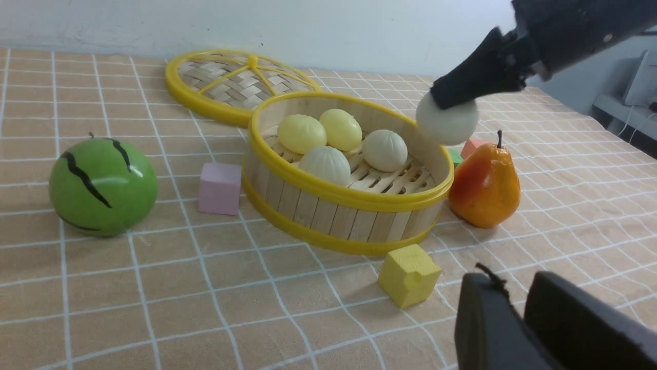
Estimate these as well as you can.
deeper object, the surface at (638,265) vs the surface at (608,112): The surface at (608,112)
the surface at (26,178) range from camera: 0.405 m
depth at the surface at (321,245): 0.428 m
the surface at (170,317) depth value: 0.324 m
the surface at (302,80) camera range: 0.691 m
